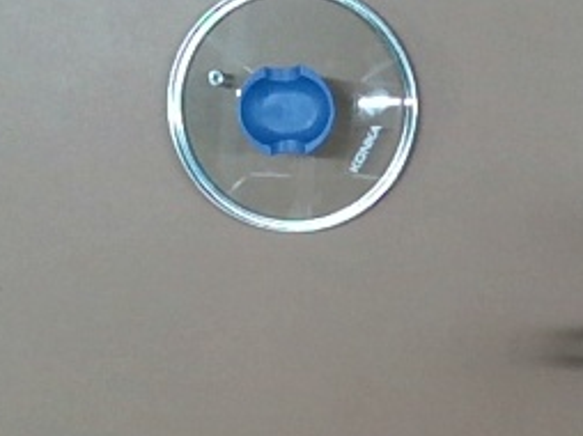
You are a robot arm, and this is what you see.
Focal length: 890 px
I'm wondering whether the blue knob is less wide than 47 millimetres.
A. No
B. Yes
A
